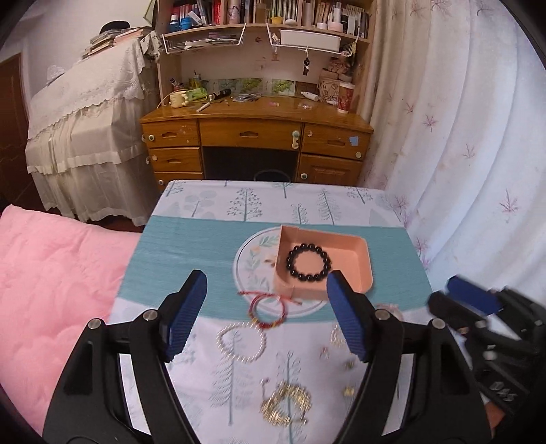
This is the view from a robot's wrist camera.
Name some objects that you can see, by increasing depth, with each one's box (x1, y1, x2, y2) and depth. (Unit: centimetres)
pearl bracelet: [216, 322, 267, 363], 27.6 cm
black bead bracelet: [286, 243, 331, 282], 40.7 cm
red paper cup: [337, 82, 355, 114], 93.4 cm
wooden desk: [140, 97, 373, 189], 95.3 cm

